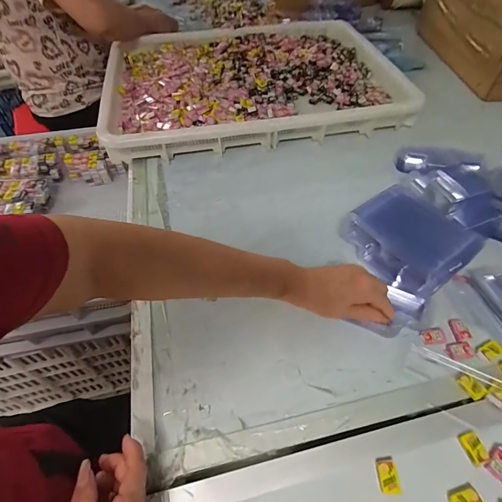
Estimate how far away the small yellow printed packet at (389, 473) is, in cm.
31.2
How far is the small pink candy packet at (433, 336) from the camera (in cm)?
39.6
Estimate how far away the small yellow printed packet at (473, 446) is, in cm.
32.5
